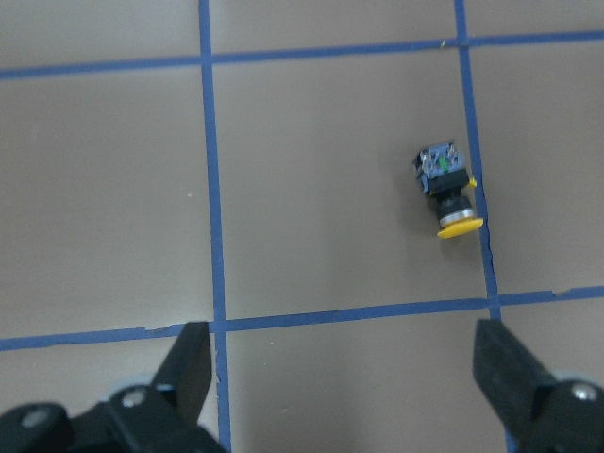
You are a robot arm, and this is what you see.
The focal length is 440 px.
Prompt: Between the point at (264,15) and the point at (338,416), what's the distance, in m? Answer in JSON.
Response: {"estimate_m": 0.37}

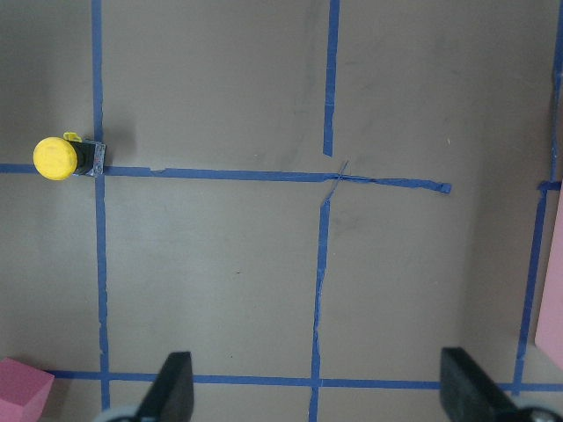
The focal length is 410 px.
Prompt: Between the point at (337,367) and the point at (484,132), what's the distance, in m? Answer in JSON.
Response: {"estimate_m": 0.31}

